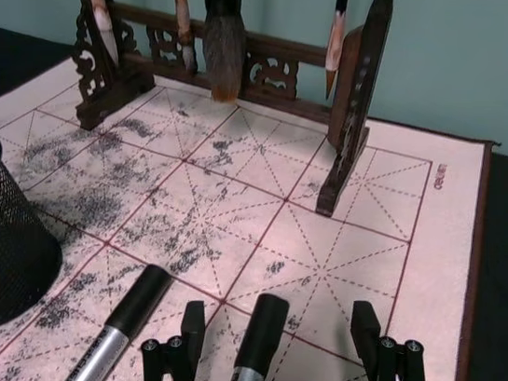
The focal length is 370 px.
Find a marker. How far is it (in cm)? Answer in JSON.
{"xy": [131, 313], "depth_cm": 21.9}
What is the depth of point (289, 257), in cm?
26.3
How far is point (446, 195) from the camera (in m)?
0.300
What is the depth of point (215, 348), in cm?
21.9
